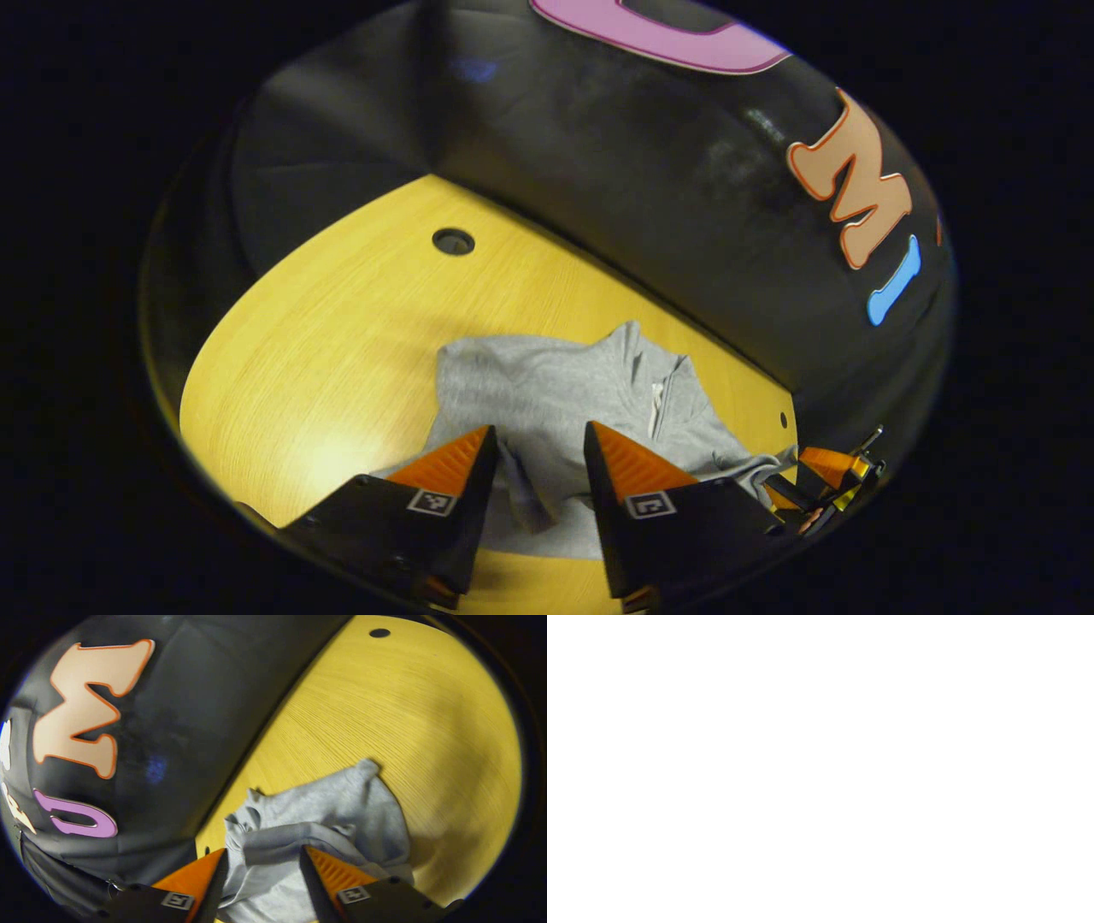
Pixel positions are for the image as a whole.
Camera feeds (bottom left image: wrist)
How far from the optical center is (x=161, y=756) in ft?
1.074

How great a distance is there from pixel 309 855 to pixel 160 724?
34.7 centimetres

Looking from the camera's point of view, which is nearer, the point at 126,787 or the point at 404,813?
the point at 404,813

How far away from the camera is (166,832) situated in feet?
1.568

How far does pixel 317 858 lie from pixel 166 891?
0.103 m

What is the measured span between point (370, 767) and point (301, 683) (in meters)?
0.294

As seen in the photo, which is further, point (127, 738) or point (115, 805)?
point (115, 805)

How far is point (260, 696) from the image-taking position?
33.9cm

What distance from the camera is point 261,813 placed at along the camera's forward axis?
304 millimetres

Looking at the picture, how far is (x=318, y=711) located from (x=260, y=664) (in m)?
0.148

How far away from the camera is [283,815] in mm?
263

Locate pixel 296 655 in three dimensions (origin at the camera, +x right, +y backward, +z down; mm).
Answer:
(55, -296, -271)

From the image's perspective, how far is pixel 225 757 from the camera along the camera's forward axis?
0.410 metres

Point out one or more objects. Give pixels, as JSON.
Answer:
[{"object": "sleeve", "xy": [292, 835]}]

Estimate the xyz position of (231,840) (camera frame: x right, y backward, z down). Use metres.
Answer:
(-0.090, -0.346, 0.175)

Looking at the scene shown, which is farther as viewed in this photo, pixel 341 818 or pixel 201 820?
pixel 201 820

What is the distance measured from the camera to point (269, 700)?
363 millimetres

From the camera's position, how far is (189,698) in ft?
0.893
